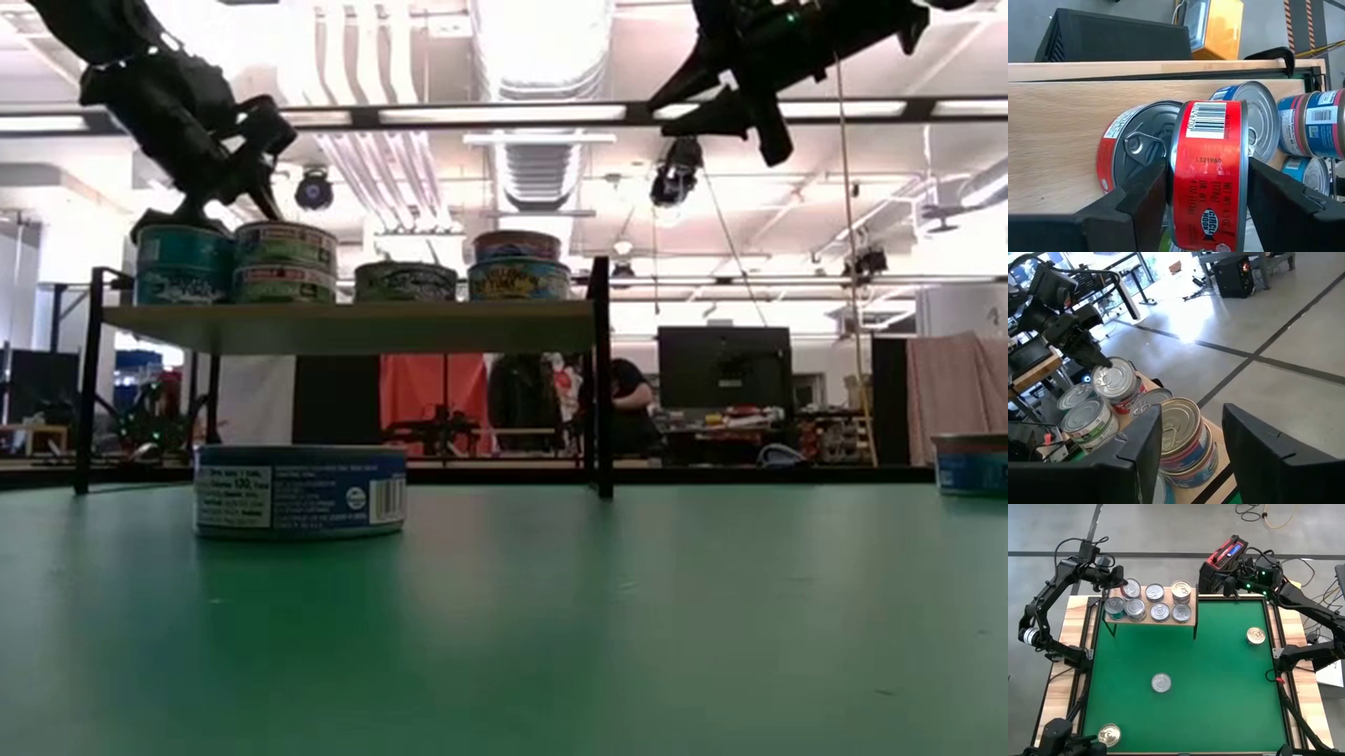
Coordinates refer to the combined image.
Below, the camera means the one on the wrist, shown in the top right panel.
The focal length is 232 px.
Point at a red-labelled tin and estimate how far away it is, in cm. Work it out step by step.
Position in the image: (1209, 173)
Opposite edges: (1169, 174), (1246, 177)
Size in pixels = sqrt((1246 - 1169)**2 + (177 - 174)**2) = 77 px
Actual size ~ 3.1 cm
Distance = focal length * actual size / size in pixels = 232 * 3.1 / 77 = 9.3 cm
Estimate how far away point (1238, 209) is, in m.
0.090
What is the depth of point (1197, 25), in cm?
128.1
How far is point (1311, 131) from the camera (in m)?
0.261
